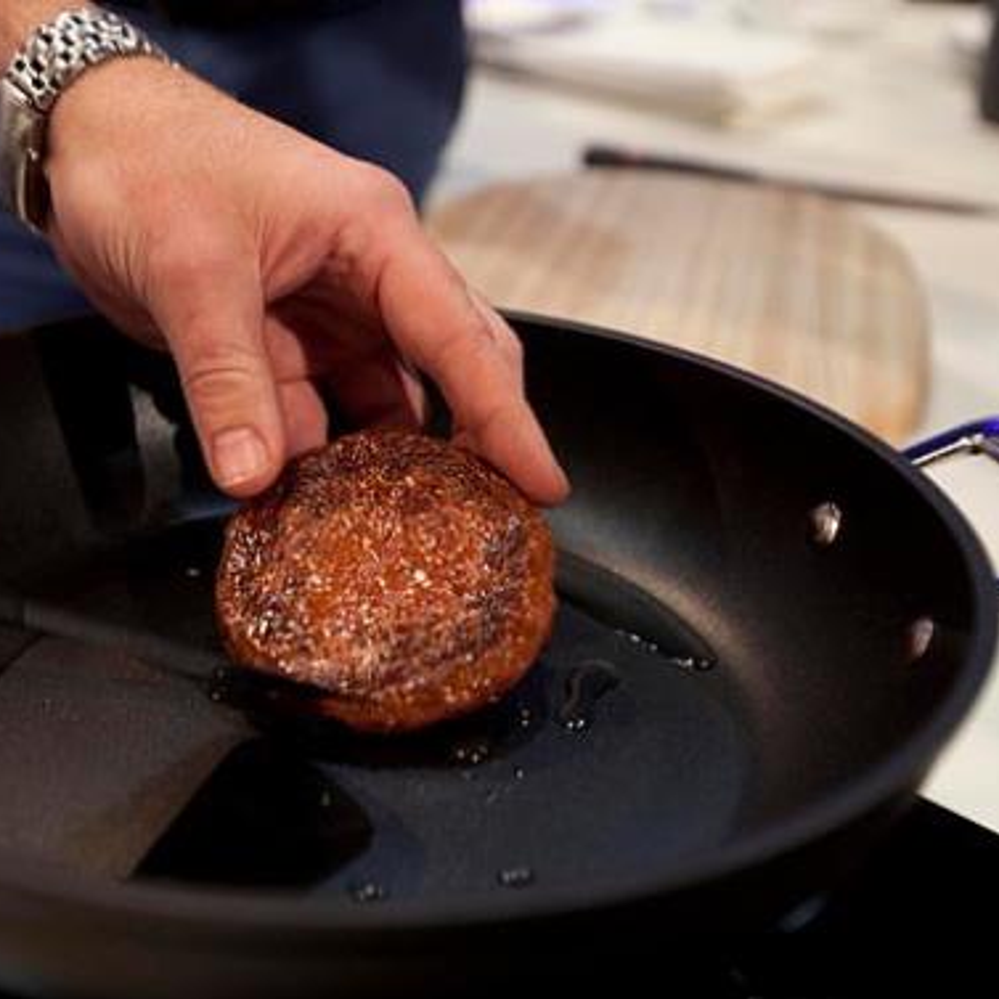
(1) What's the distance from my viewpoint to the surface at 536,253?
Solution: The image puts the surface at 536,253 at a depth of 79.9 cm.
(2) What's the distance from my viewpoint to the wooden cutting board at pixel 711,276?
Solution: The image puts the wooden cutting board at pixel 711,276 at a depth of 78.6 cm.
(3) What's the distance from my viewpoint to the surface at 62,486?
Solution: The image puts the surface at 62,486 at a depth of 58.5 cm.
(4) What's the distance from my viewpoint to the surface at 279,223?
Solution: The image puts the surface at 279,223 at a depth of 54.1 cm.
